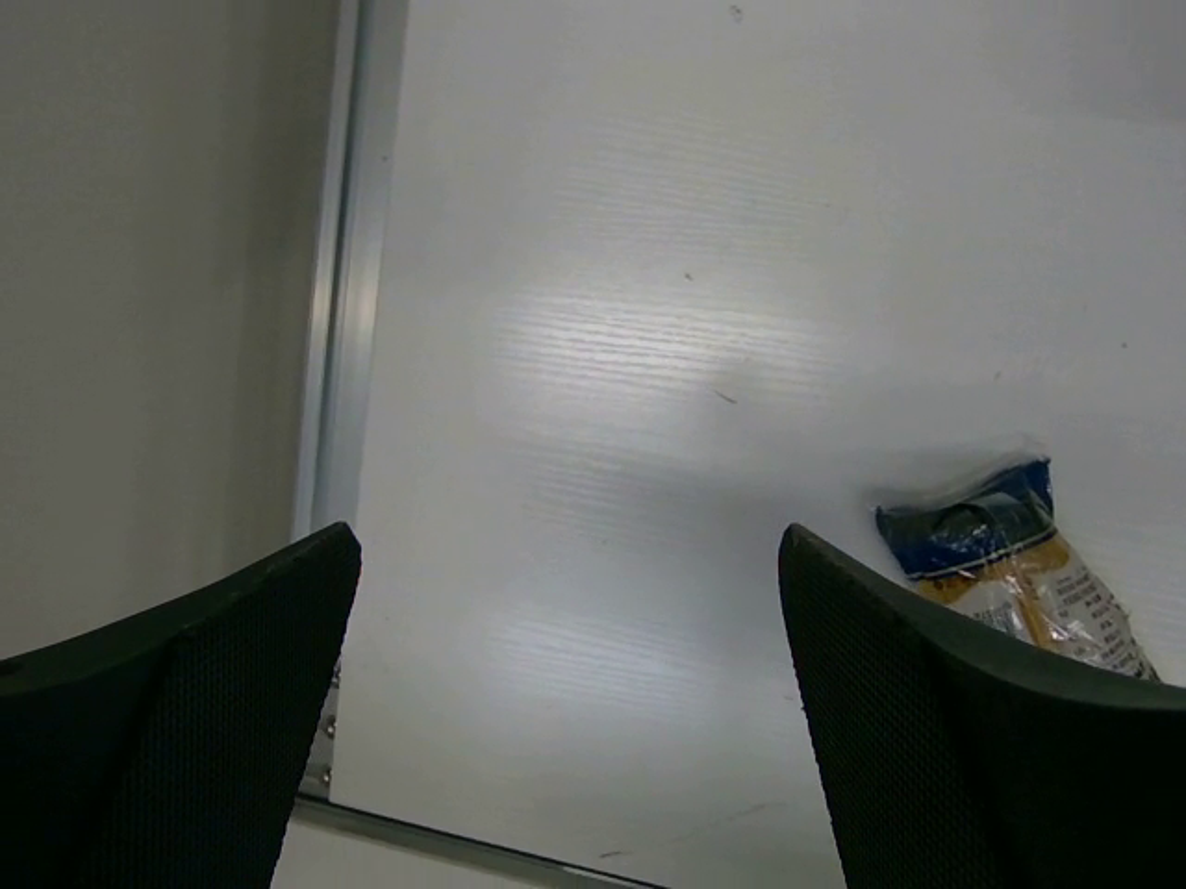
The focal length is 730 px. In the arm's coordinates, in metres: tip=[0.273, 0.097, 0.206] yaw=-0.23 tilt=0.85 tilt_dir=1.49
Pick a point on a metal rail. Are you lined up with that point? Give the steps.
Metal rail: pixel (343, 278)
Going straight down, the gripper lands at: (656, 468)
Gap right in the picture ≈ -0.160 m
Gap up in the picture ≈ 0.095 m
Picture right, in the arm's axes = (cos(yaw), sin(yaw)) = (cos(-0.23), sin(-0.23)) = (0.974, -0.228)
Picture up, in the arm's axes = (-sin(yaw), cos(yaw)) = (0.228, 0.974)
Move = gap right × picture right + gap up × picture up = -0.160 × (0.974, -0.228) + 0.095 × (0.228, 0.974) = (-0.134, 0.129) m
Goal = tip + move = (0.273, 0.097) + (-0.134, 0.129) = (0.139, 0.226) m
Distance to move = √((-0.134)² + 0.129²) = 0.186 m
Lined up (within 0.02 m)? 0.186 ≥ 0.02, so no
